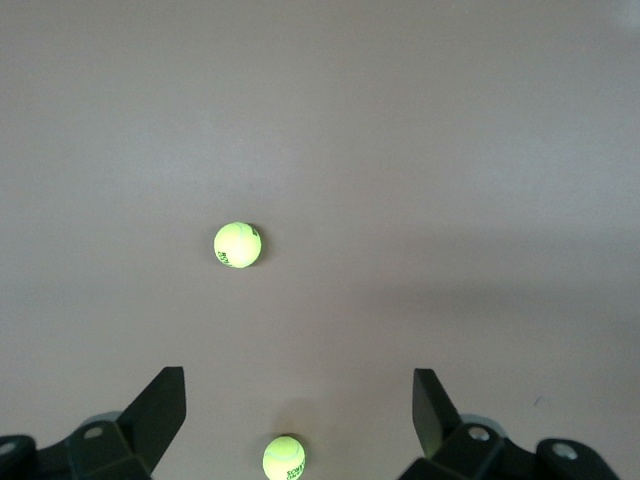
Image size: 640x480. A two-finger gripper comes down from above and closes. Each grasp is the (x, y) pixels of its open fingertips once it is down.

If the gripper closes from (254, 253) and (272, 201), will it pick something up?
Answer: No

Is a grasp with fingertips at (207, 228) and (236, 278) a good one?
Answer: No

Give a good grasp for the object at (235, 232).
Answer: [[225, 218], [254, 269]]

